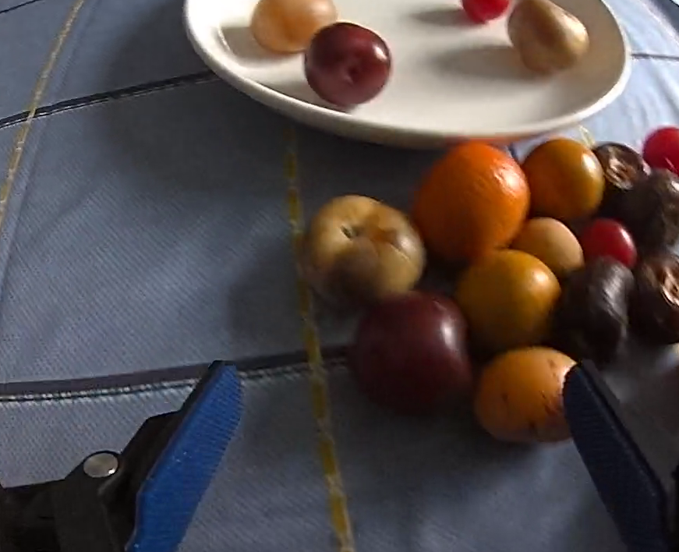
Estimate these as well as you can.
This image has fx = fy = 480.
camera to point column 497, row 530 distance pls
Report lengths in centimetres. 14.3 centimeters.
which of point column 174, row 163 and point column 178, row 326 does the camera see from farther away Point column 174, row 163.
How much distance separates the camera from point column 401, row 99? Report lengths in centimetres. 22.2 centimeters.
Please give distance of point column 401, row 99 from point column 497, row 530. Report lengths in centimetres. 19.4 centimeters.
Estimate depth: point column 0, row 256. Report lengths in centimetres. 19.2 centimeters.
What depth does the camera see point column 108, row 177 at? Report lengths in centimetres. 21.2 centimeters.
